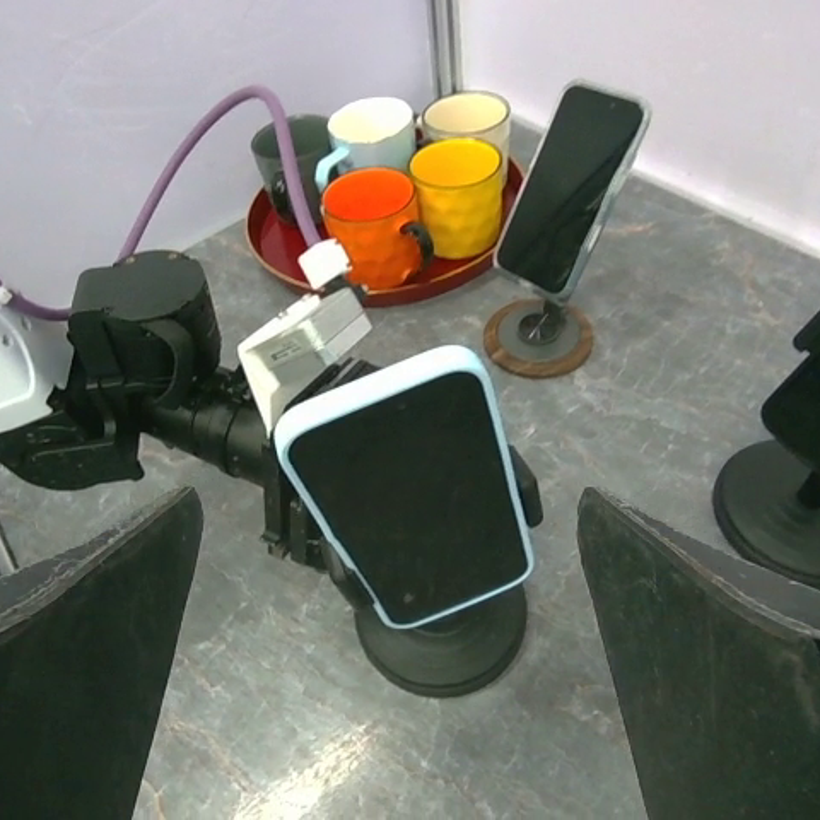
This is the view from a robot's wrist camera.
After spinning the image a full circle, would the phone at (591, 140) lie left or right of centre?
right
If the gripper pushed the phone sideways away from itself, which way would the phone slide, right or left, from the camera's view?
right
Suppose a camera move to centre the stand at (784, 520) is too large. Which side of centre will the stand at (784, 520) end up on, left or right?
left
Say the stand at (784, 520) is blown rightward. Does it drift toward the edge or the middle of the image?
the edge
